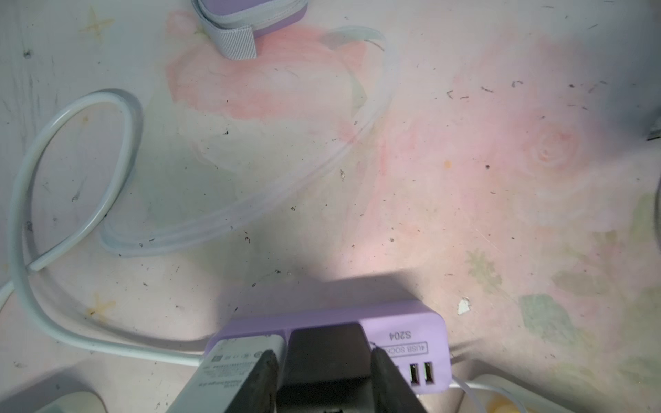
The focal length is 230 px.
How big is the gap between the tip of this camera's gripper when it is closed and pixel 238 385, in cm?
4.5

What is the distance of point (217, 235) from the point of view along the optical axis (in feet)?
0.59

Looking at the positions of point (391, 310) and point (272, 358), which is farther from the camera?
point (391, 310)

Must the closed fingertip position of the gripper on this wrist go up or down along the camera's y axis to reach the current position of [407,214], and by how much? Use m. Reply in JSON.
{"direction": "up", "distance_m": 0.055}

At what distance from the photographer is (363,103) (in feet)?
0.60

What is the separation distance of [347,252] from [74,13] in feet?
0.93

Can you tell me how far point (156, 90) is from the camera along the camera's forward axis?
0.603 feet

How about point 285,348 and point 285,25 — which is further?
point 285,25

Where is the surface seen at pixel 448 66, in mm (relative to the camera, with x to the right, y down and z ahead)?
(100, -116, 186)

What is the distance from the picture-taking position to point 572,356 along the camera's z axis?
17.7 cm

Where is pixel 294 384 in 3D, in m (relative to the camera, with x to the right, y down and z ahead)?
(-0.011, 0.058, 0.088)

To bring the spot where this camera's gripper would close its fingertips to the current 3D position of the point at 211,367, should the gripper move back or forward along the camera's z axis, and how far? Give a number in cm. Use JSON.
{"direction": "forward", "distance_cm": 2.6}

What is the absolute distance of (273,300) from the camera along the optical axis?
0.18 m

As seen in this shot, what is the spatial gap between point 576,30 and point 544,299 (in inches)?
8.03

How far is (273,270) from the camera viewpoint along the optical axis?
0.18m

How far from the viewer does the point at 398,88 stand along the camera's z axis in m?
0.18

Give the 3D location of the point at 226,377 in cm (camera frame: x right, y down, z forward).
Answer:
(-4.7, 7.1, 11.3)

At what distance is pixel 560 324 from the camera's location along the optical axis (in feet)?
0.58

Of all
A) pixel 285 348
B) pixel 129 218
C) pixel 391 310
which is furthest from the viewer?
pixel 129 218

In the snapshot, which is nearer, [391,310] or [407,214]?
[391,310]

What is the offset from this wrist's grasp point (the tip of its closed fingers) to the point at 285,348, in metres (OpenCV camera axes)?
(-0.022, 0.020, 0.041)

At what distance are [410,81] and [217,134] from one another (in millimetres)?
159

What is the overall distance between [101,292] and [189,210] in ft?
0.29

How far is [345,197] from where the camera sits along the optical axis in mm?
181

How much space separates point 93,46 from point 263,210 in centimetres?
18.4

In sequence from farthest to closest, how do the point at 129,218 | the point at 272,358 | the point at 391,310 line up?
the point at 129,218 → the point at 391,310 → the point at 272,358

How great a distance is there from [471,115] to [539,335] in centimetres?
16.8
